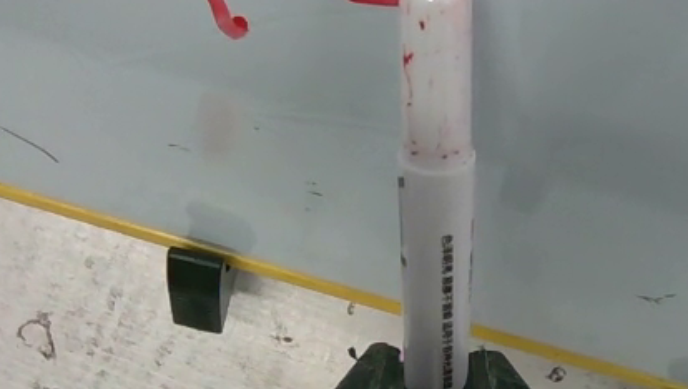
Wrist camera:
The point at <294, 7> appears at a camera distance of 0.100 m.
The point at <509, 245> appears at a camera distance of 0.138 m.
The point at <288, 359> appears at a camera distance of 0.216 m.
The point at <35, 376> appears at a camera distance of 0.226 m.
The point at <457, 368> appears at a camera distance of 0.110 m.
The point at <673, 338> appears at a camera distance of 0.153 m.
